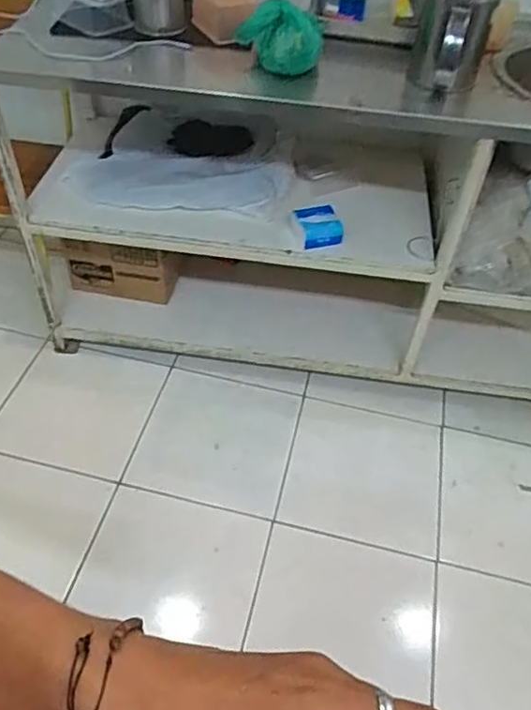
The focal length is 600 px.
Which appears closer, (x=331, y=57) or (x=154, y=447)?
(x=331, y=57)

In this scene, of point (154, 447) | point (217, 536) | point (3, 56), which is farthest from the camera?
point (154, 447)

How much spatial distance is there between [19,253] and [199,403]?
994 mm

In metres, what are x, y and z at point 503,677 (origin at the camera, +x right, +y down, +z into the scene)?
(0.521, 0.705, 1.328)

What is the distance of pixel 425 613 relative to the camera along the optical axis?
1423 mm

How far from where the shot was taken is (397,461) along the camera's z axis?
1.64m

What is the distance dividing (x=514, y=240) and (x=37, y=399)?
4.421 ft

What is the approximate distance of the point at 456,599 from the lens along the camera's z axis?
142.6cm

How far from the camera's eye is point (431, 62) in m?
1.21

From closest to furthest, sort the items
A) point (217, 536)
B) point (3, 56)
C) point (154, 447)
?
point (3, 56) < point (217, 536) < point (154, 447)

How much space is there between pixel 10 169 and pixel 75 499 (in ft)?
2.67

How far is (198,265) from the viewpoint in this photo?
177.7cm

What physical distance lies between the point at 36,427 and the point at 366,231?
1.06 m

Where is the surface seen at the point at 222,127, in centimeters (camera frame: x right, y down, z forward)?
(-12.1, -63.9, 166.6)

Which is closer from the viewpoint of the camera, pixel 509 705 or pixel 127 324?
pixel 509 705

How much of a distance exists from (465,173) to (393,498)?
82.7 centimetres

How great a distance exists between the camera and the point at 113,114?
1781 mm

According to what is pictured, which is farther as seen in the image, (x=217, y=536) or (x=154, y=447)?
(x=154, y=447)

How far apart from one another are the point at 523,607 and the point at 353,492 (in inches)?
18.28

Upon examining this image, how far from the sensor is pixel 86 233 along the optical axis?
1.47 m

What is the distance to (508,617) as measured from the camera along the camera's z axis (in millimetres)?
1394

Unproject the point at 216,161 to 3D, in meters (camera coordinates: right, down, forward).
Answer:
(-0.128, -0.508, 1.564)

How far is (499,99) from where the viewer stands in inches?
48.85
